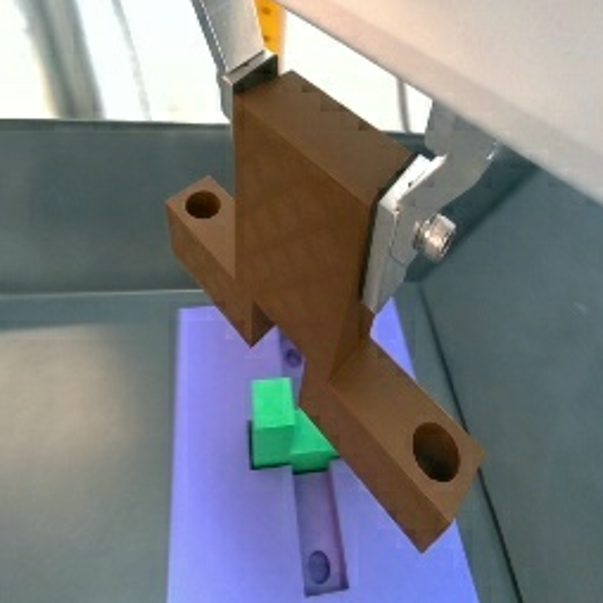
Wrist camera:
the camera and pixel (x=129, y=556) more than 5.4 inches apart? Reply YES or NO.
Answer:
YES
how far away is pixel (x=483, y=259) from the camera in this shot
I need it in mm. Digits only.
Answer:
446
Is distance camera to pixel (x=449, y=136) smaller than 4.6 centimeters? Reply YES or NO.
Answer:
NO
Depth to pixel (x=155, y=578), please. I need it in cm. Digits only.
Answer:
31
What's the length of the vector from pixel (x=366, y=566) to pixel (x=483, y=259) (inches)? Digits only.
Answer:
12
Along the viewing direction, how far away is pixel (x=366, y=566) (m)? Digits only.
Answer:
0.28
